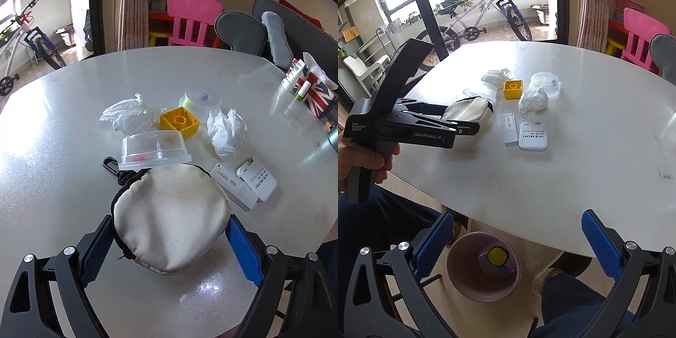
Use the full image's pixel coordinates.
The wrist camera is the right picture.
camera to the purple trash bin seen at [484, 276] distance pls
In centimetres, please. Relative to the camera, the purple trash bin seen at [484, 276] sits at a depth of 50.4 cm.
Straight-line distance, the purple trash bin seen at [484, 276] to point [636, 133] (centimetres)? From the purple trash bin seen at [484, 276] to point [636, 133] it is 63.7 cm.
What's the spatial distance between point [543, 177] and point [396, 127] (centimetres)? The Euclidean distance from point [543, 177] to point [396, 127] measures 17.4 cm.
distance from camera to point [488, 266] (centimetres)? Point [488, 266] appears at a camera distance of 52.2 cm.
Quick check: how far is point [488, 266] from point [425, 256] (centimetres)? Point [425, 256] lies at a distance from point [488, 266] of about 55.5 cm.
How far away does point [396, 127] sit from the point where this was shot (centimetres)? The estimated depth of point [396, 127] from the camera is 11.6 cm.
From this vantage point, how far off is point [636, 133] (centimetres)? The distance between the lens and point [636, 133] is 20.0 cm.
Who's closer to the camera, point [425, 256] or point [543, 177]? Of point [425, 256] and point [543, 177], the camera is closer to point [425, 256].
